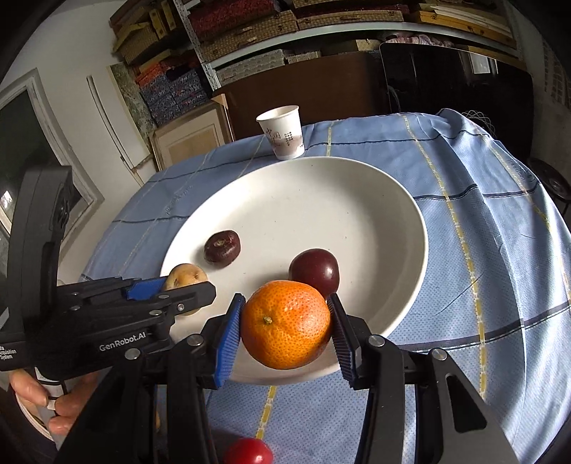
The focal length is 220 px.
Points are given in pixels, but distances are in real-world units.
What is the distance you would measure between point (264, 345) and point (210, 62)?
1388mm

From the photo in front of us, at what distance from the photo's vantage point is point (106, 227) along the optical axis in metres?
1.027

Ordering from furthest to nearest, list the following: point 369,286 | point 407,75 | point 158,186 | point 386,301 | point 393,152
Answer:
1. point 407,75
2. point 158,186
3. point 393,152
4. point 369,286
5. point 386,301

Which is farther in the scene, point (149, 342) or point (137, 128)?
point (137, 128)

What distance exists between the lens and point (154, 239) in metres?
0.323

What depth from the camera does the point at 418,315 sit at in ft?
0.462

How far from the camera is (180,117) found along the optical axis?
1.129 meters

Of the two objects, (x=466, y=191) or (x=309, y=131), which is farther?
(x=309, y=131)

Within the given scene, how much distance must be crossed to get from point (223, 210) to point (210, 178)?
0.183 metres

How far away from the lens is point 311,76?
0.864 metres

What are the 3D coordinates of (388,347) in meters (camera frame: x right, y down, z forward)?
(0.038, 0.039, 0.070)

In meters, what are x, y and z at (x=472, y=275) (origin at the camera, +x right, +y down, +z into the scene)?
(0.161, 0.027, 0.139)

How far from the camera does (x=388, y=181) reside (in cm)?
19.8

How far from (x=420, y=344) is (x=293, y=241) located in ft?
0.497

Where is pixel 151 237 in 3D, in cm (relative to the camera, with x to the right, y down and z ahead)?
(-23.5, -1.0, 33.0)

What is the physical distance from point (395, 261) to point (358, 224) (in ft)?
0.202

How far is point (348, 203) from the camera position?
23.2 cm

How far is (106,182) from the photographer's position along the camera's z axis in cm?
100.6

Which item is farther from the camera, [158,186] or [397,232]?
[158,186]

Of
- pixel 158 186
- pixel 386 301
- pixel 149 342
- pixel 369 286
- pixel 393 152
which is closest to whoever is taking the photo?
pixel 149 342

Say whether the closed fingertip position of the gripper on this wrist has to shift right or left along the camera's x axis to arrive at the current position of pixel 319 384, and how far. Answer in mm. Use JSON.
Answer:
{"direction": "right", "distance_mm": 22}

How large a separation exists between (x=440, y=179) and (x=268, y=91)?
42.62 inches

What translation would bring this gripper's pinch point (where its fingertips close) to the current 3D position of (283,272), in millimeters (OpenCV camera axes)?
(-5, -10, 69)

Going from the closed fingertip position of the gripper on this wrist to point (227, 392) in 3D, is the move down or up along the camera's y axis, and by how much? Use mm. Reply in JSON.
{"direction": "down", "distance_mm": 81}

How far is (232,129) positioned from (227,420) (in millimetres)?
1270

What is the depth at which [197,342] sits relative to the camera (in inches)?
2.91

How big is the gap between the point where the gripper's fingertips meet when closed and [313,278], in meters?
0.028
